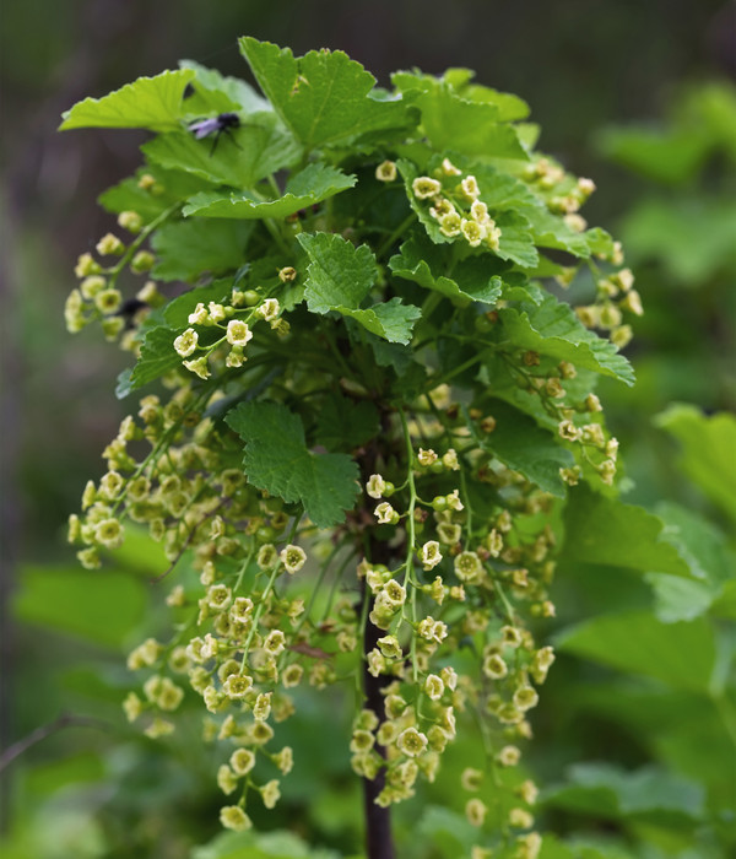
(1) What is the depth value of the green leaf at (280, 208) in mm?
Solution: I'd estimate 263 millimetres.
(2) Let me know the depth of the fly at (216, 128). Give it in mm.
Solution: Estimated at 282 millimetres.
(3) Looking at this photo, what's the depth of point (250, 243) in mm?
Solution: It's 295 millimetres away.
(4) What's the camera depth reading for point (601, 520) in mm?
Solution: About 306 millimetres from the camera.
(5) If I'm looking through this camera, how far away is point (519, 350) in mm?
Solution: It's roughly 281 millimetres from the lens.
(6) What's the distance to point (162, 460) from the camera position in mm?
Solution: Its depth is about 290 millimetres.
